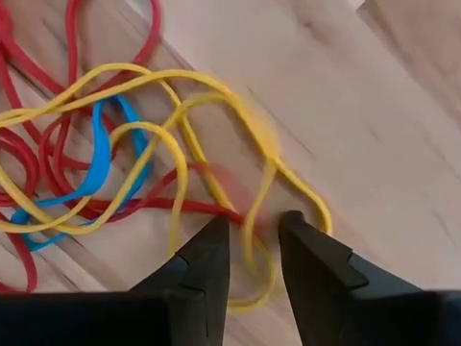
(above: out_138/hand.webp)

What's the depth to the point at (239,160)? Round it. Approx. 10 cm
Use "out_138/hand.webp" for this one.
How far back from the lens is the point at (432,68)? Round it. Approx. 9 cm
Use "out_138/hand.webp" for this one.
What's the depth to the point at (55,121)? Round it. Approx. 11 cm
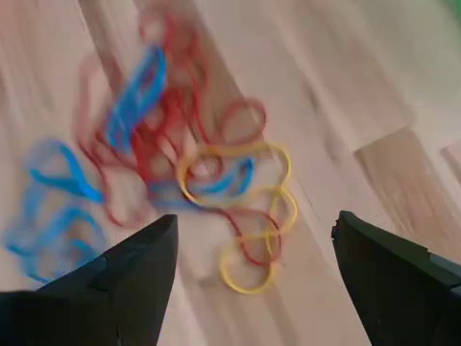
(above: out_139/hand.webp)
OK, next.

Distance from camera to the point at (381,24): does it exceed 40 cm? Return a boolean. False
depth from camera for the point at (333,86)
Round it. Approx. 20 cm
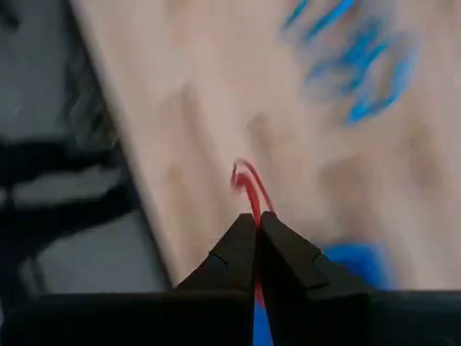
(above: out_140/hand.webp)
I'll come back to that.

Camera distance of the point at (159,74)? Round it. Approx. 32 cm
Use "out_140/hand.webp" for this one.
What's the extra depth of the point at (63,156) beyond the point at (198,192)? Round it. Approx. 74 cm
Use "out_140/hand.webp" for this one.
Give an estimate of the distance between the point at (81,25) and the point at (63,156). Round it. Approx. 82 cm
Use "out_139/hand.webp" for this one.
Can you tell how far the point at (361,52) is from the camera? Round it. Approx. 21 cm
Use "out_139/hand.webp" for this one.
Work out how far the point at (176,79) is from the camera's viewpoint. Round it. Approx. 23 cm
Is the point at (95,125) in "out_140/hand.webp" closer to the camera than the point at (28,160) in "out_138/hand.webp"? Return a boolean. False
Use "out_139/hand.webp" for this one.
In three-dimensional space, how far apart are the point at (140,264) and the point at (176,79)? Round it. Approx. 18 cm
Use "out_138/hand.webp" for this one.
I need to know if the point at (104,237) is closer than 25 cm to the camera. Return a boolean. True
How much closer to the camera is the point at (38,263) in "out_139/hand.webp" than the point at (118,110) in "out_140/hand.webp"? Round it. 12 cm
